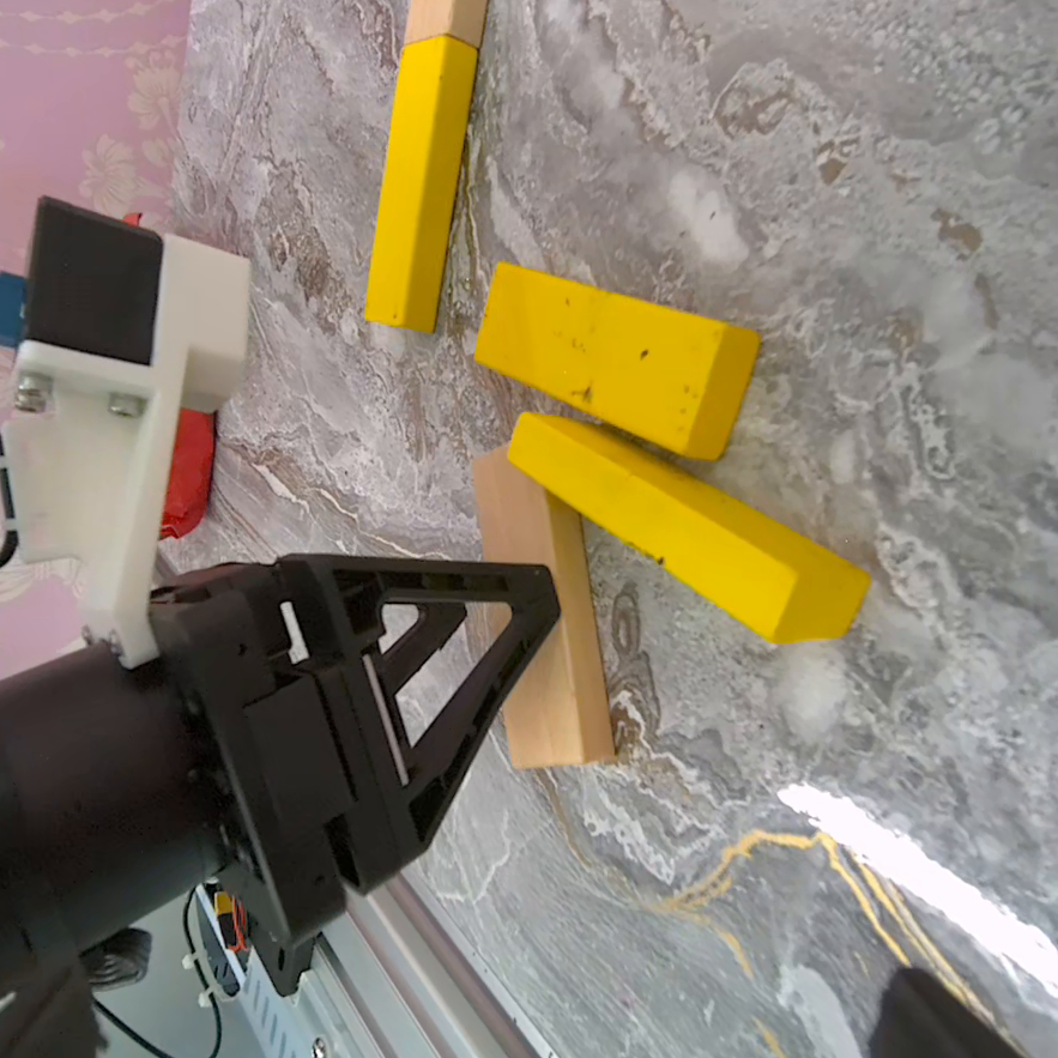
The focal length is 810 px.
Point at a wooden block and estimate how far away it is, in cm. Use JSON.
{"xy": [557, 708], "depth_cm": 22.8}
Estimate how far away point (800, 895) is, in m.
0.184
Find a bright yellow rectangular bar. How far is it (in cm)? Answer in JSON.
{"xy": [437, 65], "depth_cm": 27.3}
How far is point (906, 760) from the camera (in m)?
0.166
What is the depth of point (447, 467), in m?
0.294
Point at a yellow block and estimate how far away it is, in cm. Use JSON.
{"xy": [756, 568], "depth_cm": 16.0}
